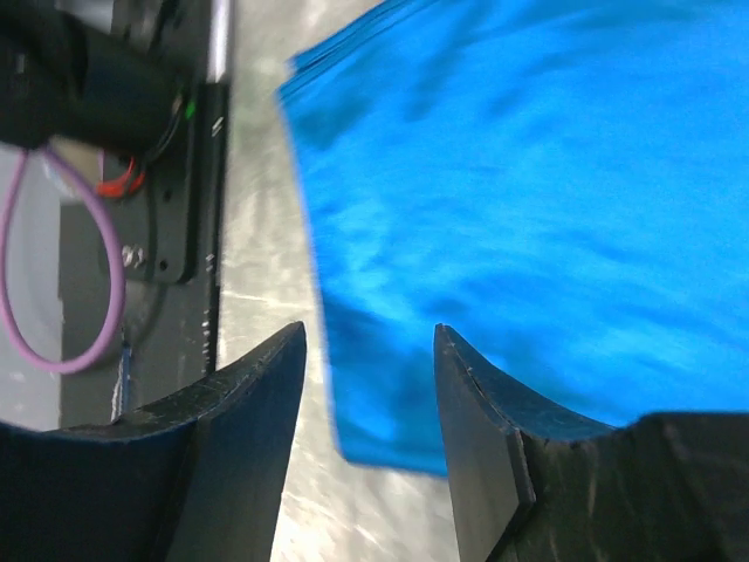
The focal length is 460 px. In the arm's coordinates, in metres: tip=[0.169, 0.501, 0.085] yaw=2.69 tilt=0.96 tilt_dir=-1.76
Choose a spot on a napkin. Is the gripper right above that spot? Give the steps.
Napkin: at (527, 176)
Where the gripper would land: (424, 324)
Gap right in the image: about 0.046 m
Gap up in the image: about 0.065 m
Image right, in the arm's axes = (cos(yaw), sin(yaw)) = (cos(2.69), sin(2.69)) = (-0.900, 0.436)
Image up, in the arm's axes = (-sin(yaw), cos(yaw)) = (-0.436, -0.900)
Move = gap right * image right + gap up * image up = 0.046 * (-0.900, 0.436) + 0.065 * (-0.436, -0.900) = (-0.070, -0.038) m
Target = tip + move = (0.169, 0.501) + (-0.070, -0.038) = (0.099, 0.463) m
Distance to move = sqrt((-0.070)^2 + (-0.038)^2) = 0.080 m
Lined up (within 0.02 m)? 0.080 >= 0.02, so no
